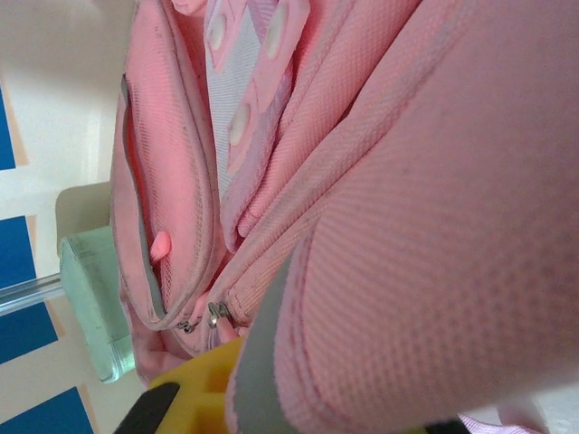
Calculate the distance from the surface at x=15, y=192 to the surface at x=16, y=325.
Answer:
36.6 cm
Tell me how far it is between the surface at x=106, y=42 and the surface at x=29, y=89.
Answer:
11.1 cm
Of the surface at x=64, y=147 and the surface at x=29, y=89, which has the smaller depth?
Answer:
the surface at x=29, y=89
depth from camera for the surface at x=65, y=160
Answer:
55.7 cm
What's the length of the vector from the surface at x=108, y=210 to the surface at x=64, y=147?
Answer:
21.0 cm
